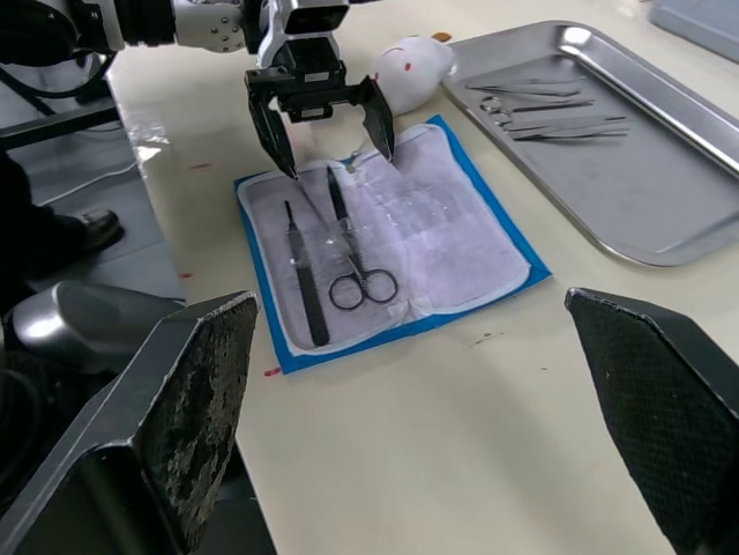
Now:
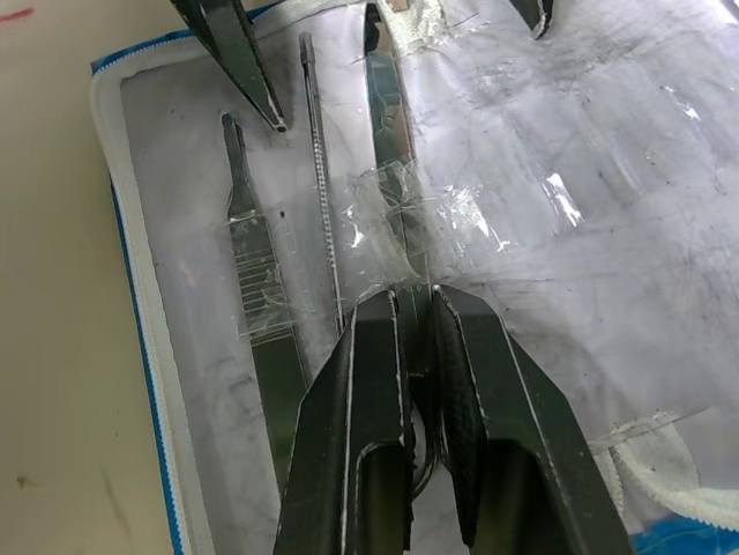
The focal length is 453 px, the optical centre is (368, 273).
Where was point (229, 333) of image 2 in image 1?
[287, 264]
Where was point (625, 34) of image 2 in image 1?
[425, 181]
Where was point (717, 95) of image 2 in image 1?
[453, 203]
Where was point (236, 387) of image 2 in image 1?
[290, 279]
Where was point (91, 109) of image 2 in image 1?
[236, 197]
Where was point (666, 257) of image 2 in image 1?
[430, 247]
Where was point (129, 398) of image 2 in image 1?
[253, 282]
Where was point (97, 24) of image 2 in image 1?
[236, 169]
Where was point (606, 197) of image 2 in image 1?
[413, 230]
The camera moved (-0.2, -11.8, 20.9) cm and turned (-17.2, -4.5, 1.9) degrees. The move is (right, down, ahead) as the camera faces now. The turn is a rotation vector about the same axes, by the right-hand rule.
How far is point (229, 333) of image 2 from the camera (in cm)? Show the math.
Same point in image 1: (287, 264)
Lens distortion: small
Corrected for the turn = (287, 264) rotated by (17.2, 4.5, -1.9) degrees = (318, 126)
Disparity in y = 126 − 333 = -207 px
Pixels from centre = 126 − 273 = -147 px
Depth = (focal length × move down − pixels from centre × move ahead) / disparity = (453 × (-11.8) − (-147) × 20.9) / (-207) = (-5345.4 − (-3072.3)) / (-207) = -2273.1 / (-207) = 11.0 cm
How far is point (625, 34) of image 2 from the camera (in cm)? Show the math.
Same point in image 1: (425, 181)
Lens distortion: small
Corrected for the turn = (425, 181) rotated by (17.2, 4.5, -1.9) degrees = (465, 20)
Disparity in x = 465 − 625 = -160 px
Pixels from centre = 465 − 368 = 97 px
Depth = (focal length × move right − pixels from centre × move ahead) / disparity = (453 × (-0.2) − 97 × 20.9) / (-160) = (-90.6 − 2027.3) / (-160) = -2117.9 / (-160) = 13.2 cm
